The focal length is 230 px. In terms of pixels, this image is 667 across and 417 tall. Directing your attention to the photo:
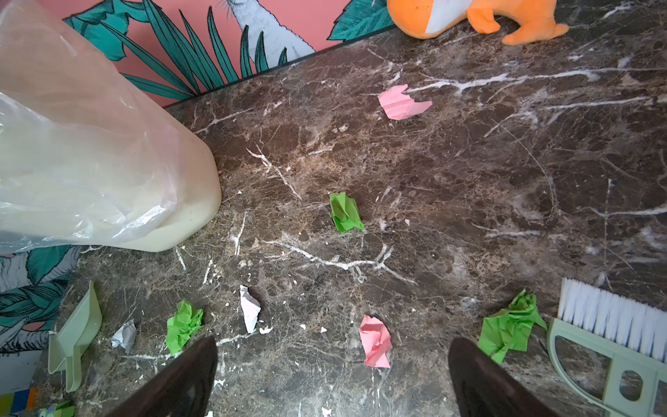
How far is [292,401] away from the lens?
11.01 inches

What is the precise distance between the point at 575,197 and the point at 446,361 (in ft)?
0.667

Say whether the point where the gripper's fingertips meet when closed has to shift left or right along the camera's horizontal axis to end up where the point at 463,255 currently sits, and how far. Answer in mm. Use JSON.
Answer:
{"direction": "right", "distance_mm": 148}

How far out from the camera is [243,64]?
523 mm

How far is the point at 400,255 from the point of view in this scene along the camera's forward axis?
284 millimetres

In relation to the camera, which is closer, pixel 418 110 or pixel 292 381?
pixel 292 381

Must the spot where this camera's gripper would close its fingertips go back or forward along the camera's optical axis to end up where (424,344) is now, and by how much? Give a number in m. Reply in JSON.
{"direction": "forward", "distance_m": 0.153}

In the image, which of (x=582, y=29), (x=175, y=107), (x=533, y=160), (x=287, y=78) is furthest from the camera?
(x=175, y=107)

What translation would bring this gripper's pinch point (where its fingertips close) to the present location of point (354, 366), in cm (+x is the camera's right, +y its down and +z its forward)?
(2.8, 10.9, 17.2)

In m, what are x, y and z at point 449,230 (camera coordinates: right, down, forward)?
(0.138, 0.015, 0.272)

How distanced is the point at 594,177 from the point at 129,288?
710 millimetres

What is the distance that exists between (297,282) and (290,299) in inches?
0.91

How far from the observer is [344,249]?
31.2 centimetres

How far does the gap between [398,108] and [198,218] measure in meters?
0.359

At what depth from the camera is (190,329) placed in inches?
13.87

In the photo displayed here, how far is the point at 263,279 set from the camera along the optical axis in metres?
0.345

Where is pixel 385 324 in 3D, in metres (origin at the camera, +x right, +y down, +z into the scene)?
(0.063, 0.115, 0.267)

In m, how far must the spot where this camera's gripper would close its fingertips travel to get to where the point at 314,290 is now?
0.221

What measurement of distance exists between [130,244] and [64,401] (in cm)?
33.5

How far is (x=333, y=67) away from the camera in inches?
16.63

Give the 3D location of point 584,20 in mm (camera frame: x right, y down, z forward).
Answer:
(308, -225, 286)

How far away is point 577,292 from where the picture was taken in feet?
0.704

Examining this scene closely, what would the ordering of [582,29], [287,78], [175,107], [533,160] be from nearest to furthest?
[533,160]
[582,29]
[287,78]
[175,107]

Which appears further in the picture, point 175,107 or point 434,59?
point 175,107

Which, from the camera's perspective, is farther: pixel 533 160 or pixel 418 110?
pixel 418 110

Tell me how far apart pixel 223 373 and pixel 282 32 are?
22.09 inches

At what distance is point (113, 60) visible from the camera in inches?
20.96
